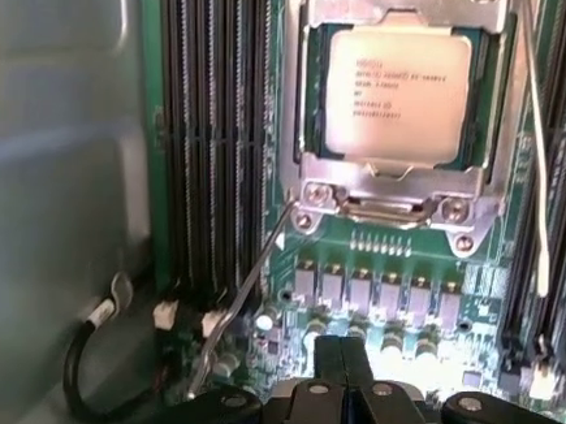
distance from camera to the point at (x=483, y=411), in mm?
Approx. 100 mm.
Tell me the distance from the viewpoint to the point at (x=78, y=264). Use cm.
Approx. 17.9 cm.
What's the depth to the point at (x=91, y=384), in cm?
Approx. 18.6 cm.
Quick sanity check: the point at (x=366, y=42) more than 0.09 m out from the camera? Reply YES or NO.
YES.
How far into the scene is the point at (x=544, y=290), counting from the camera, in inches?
Approx. 6.5 in.
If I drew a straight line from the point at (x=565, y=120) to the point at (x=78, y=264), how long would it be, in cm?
Approx. 16.5 cm.
